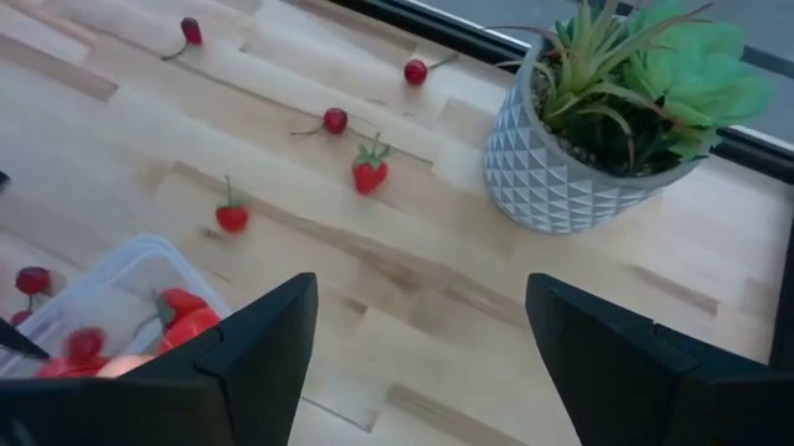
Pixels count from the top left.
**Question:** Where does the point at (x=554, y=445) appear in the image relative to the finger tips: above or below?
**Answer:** Below

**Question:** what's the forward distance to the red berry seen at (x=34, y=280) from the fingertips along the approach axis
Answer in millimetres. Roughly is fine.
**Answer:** 193 millimetres

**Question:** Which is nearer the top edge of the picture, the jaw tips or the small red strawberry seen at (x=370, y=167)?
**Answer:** The small red strawberry seen at (x=370, y=167)

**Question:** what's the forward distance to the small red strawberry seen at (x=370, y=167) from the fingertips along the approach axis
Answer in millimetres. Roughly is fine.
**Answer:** 245 millimetres

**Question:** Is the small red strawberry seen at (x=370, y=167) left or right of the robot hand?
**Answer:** Left

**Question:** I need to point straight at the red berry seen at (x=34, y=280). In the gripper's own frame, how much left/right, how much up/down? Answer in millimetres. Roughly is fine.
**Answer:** Left by 305 millimetres, then down by 105 millimetres

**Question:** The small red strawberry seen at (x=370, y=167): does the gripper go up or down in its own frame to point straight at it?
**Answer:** Down

